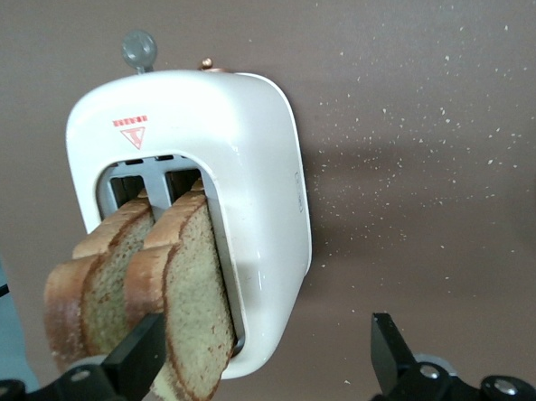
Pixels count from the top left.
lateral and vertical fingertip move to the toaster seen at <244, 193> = left 19 millimeters and up 54 millimeters
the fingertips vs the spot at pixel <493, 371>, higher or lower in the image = higher
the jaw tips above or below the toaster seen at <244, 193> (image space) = below
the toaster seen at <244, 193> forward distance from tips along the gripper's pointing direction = 57 millimeters
